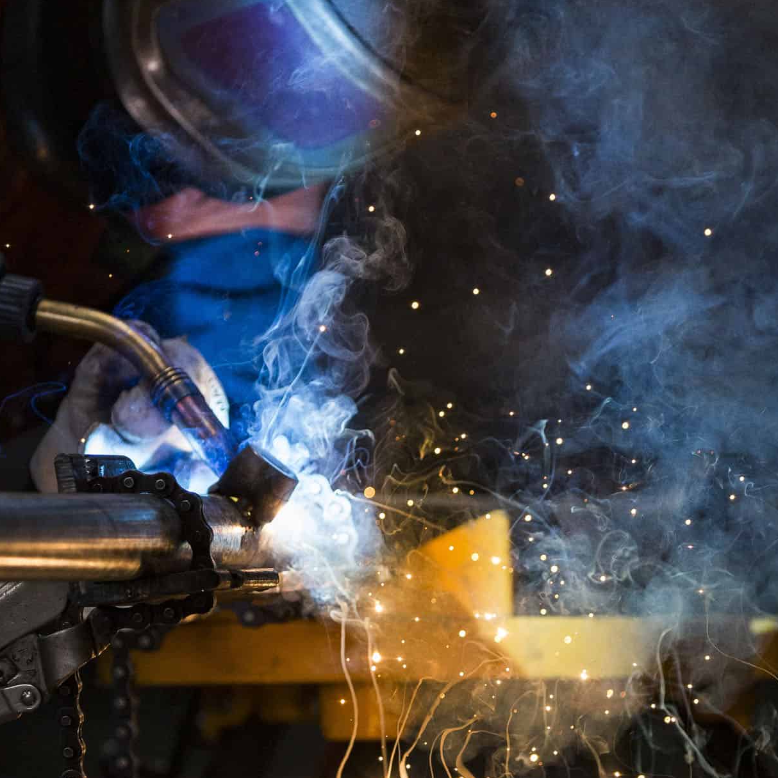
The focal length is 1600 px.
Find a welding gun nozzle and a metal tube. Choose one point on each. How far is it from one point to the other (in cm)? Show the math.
Welding gun nozzle: pixel (191, 413), depth ≈ 78.6 cm
Metal tube: pixel (150, 367), depth ≈ 80.9 cm
Gap across the image ≈ 3.5 cm
Depth gap = 80.9 - 78.6 = 2.3 cm
Distance = √(gap across the image² + depth gap²) = √(3.5² + 2.3²) = 4.2 cm
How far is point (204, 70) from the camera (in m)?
0.891
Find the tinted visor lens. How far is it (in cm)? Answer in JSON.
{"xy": [264, 67], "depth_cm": 88.2}
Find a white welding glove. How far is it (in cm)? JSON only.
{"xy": [121, 410], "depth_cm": 90.2}
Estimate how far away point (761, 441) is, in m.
0.907
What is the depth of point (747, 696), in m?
0.938
